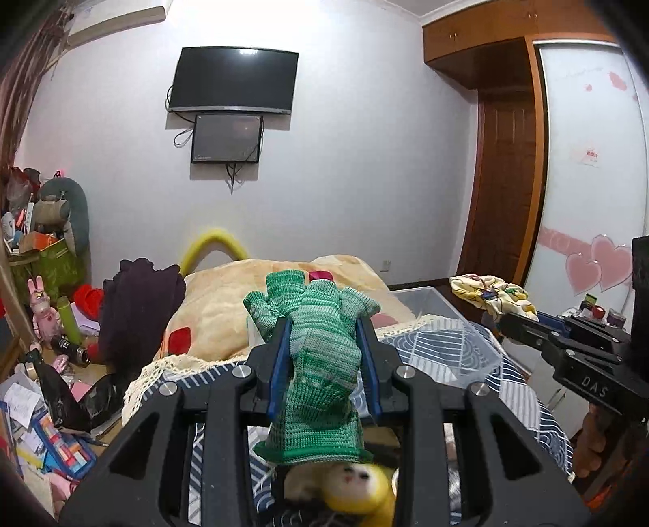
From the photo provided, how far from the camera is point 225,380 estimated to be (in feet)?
0.24

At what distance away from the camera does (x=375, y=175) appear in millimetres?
1675

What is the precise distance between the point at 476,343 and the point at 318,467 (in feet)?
0.75

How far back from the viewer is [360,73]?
53.45 inches

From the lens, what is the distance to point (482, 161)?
1.83 meters

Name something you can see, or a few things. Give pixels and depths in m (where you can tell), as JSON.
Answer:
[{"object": "beige blanket", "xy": [219, 312], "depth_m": 0.569}, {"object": "green knitted glove", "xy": [321, 365], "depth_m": 0.098}, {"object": "yellow plush toy", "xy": [365, 487]}, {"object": "bin", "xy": [446, 349], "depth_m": 0.305}, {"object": "wardrobe", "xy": [588, 162]}]

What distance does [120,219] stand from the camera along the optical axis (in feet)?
3.74

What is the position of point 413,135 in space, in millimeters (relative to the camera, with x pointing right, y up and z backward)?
(683, 979, -1670)

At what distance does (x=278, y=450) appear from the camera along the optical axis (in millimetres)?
85

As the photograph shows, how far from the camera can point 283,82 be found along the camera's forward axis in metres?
1.19

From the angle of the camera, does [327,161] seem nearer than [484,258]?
Yes

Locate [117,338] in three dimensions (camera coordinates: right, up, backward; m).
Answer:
(-0.543, -0.200, -0.463)

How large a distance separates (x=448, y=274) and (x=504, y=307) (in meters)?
2.48

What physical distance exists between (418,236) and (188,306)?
6.169 ft

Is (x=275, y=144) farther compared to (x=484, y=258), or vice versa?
(x=484, y=258)

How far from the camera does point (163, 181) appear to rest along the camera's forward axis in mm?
1191

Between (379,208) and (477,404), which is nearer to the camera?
(477,404)

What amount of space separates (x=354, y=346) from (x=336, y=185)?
159.3 cm
